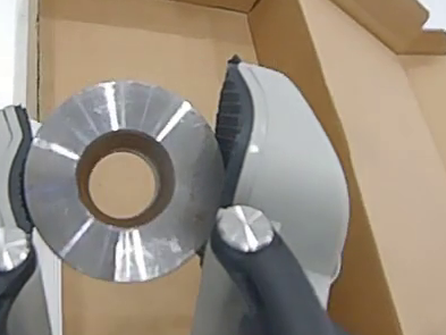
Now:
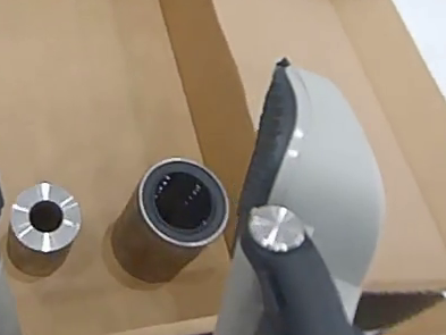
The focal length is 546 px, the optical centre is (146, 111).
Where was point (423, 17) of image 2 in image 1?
out of view
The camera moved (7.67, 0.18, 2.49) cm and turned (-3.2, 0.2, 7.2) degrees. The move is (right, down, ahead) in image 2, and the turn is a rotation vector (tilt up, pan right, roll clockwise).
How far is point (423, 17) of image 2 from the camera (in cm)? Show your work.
In image 1: out of view, so can't triangulate
Estimated depth ≈ 161.9 cm
